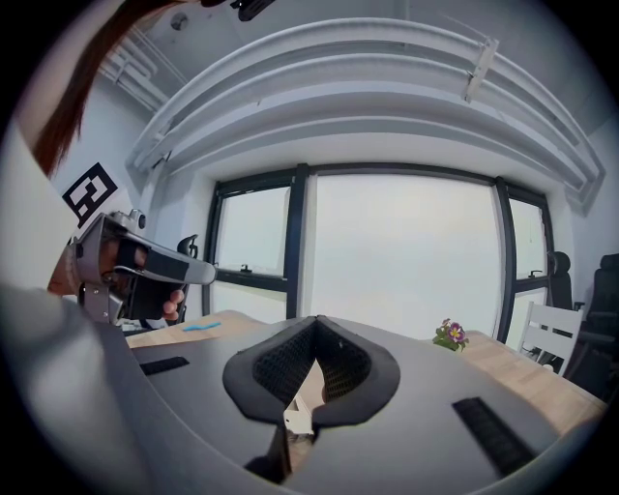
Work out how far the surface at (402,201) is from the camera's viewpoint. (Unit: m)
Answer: 0.893
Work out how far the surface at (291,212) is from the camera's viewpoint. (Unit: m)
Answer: 0.986
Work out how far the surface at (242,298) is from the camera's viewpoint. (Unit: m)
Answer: 1.102
